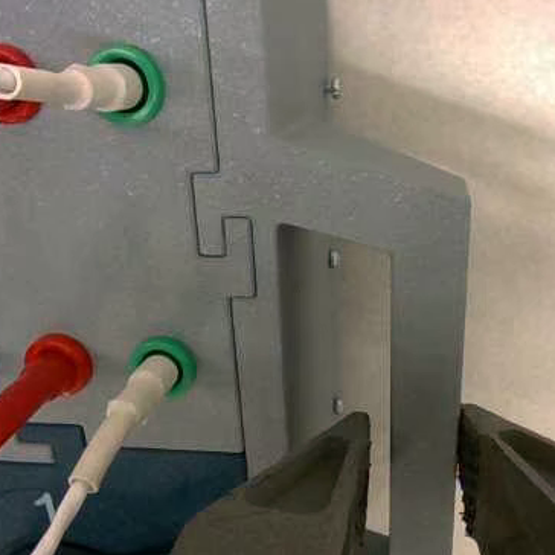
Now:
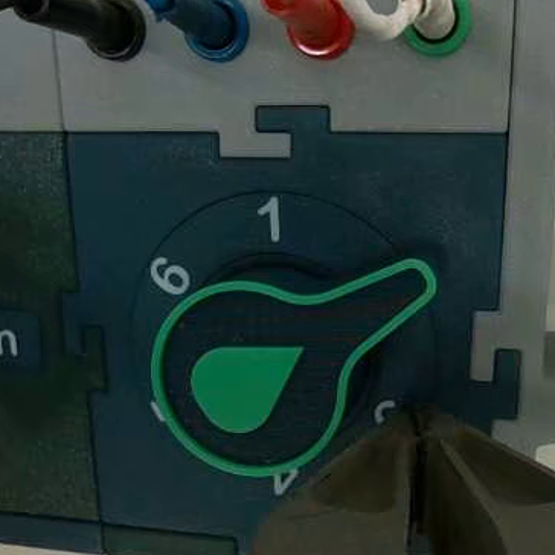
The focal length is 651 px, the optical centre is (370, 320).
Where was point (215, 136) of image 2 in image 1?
out of view
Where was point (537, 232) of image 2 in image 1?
hidden
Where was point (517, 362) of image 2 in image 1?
out of view
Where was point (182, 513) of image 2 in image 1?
out of view
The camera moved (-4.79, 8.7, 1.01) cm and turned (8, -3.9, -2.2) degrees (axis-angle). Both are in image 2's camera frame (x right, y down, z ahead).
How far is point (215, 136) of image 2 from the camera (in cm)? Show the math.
In image 1: out of view, so can't triangulate
Estimated depth ~ 14.1 cm
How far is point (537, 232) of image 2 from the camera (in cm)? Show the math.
In image 1: hidden, so can't triangulate
Estimated depth ~ 13.4 cm
